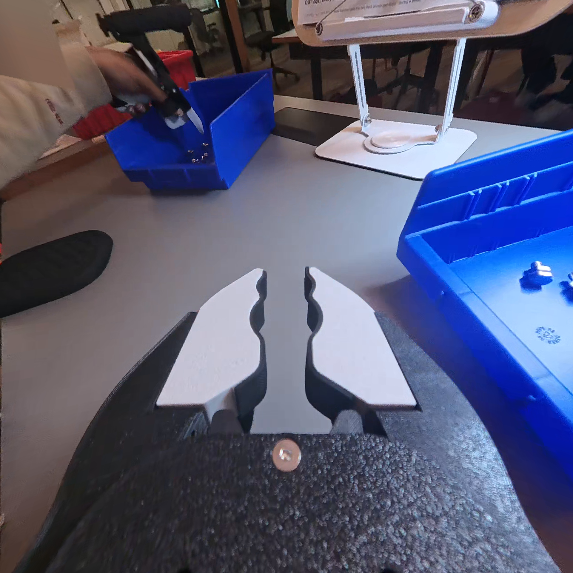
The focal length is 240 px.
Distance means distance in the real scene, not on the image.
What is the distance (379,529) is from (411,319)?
0.205 meters

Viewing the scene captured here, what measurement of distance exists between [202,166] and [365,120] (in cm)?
30.8

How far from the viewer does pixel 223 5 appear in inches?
97.33

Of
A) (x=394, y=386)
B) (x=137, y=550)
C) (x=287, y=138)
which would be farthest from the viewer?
(x=287, y=138)

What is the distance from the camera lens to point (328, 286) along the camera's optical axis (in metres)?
0.110

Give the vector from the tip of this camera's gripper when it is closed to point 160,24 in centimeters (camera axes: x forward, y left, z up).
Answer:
(22.2, 19.1, 39.1)

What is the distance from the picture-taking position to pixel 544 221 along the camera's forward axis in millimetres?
233

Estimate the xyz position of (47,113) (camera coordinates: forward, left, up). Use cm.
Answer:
(33.2, 33.1, 23.9)

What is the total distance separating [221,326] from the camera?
0.088m

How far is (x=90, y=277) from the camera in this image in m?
0.327

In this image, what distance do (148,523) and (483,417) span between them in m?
0.209

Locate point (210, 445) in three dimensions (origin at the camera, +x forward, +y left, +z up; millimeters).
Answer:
(51, 16, -34)

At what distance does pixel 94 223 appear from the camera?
0.434 m

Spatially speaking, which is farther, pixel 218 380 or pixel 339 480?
pixel 218 380

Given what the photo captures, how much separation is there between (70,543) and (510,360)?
0.193 meters

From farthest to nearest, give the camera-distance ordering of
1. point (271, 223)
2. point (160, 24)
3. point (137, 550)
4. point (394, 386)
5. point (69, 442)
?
point (160, 24)
point (271, 223)
point (69, 442)
point (394, 386)
point (137, 550)

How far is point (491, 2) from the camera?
0.726 ft

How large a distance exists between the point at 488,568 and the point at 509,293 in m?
0.248

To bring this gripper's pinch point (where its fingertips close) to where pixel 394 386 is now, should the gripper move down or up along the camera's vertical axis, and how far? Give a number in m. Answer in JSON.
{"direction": "down", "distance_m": 0.036}

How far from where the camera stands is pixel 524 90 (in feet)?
5.067

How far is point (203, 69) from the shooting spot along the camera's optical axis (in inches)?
167.92

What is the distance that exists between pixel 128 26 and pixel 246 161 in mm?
236

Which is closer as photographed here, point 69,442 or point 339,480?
point 339,480

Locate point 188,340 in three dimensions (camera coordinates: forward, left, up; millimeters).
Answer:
(82, 34, -18)

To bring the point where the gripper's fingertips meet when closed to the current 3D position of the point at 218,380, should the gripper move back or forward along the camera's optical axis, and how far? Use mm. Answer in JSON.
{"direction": "back", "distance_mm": 76}

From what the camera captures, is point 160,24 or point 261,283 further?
point 160,24

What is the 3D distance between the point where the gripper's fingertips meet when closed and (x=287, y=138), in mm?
483
